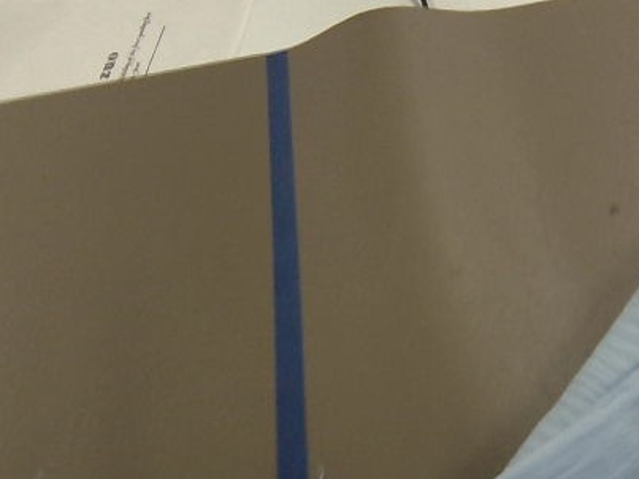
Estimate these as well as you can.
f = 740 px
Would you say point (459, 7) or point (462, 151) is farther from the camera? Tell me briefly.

Probably point (459, 7).

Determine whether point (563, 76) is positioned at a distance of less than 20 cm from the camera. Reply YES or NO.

NO

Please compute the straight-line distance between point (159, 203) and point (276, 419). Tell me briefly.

roughly 11.0 cm

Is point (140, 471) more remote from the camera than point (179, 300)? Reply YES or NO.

NO

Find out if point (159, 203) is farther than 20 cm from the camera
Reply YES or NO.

YES

